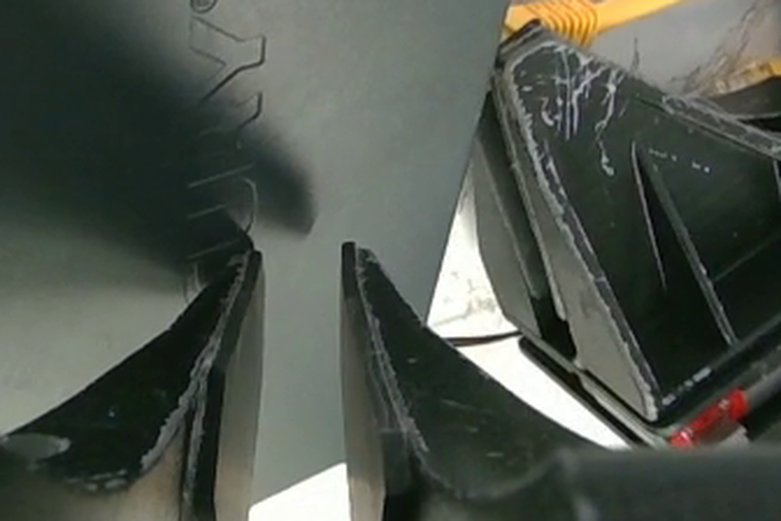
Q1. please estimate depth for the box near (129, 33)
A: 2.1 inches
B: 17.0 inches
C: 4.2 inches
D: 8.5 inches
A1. C: 4.2 inches

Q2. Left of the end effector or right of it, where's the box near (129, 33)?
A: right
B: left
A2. B: left

